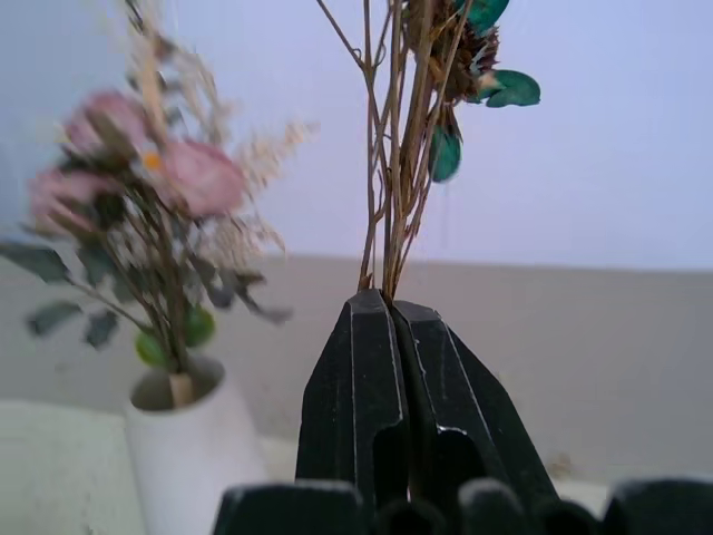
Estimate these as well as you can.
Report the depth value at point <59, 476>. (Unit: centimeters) 34.6 cm
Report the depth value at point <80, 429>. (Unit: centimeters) 38.6 cm
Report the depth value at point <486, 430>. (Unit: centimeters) 6.1 cm
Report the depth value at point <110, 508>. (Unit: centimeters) 31.3 cm
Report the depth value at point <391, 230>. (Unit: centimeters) 11.3 cm
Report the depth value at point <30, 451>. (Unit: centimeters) 37.1 cm
